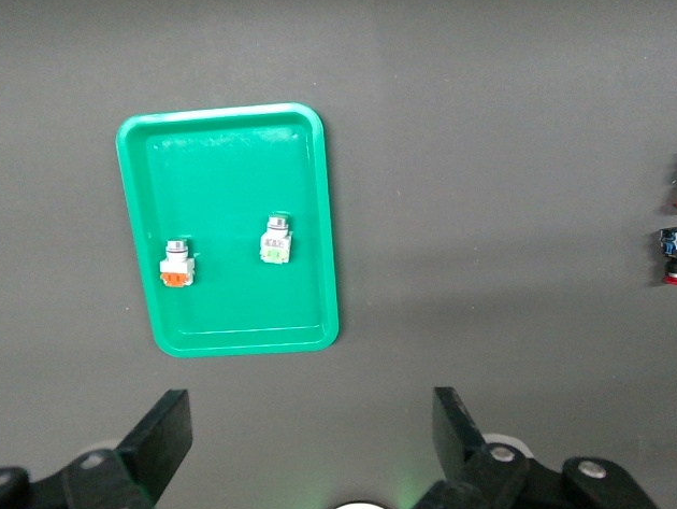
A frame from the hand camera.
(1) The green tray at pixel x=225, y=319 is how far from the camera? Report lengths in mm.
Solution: The depth is 612 mm.
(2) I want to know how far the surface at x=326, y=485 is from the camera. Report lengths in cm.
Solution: It's 67.8 cm away.
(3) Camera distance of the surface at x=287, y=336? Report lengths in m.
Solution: I'd say 0.604 m.
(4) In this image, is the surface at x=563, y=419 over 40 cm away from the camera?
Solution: yes
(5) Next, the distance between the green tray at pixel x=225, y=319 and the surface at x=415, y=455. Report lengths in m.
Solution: Approximately 0.371 m.
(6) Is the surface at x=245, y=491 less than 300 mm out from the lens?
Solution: no
